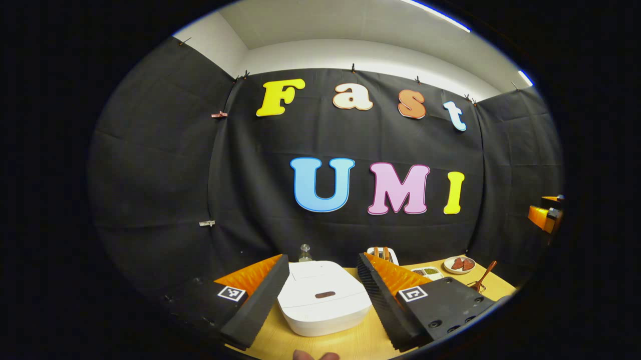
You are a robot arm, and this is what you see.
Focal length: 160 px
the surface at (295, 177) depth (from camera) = 0.817 metres
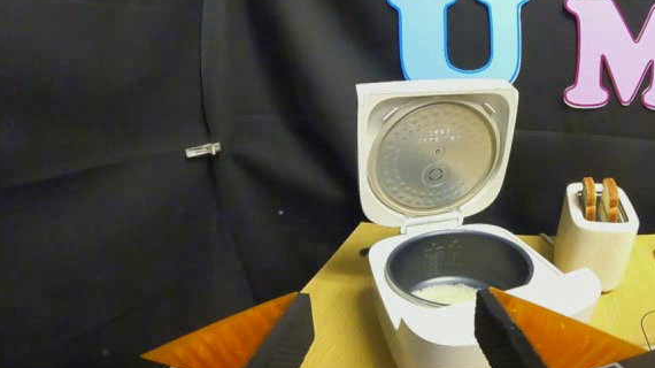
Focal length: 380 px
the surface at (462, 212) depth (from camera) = 0.581 metres
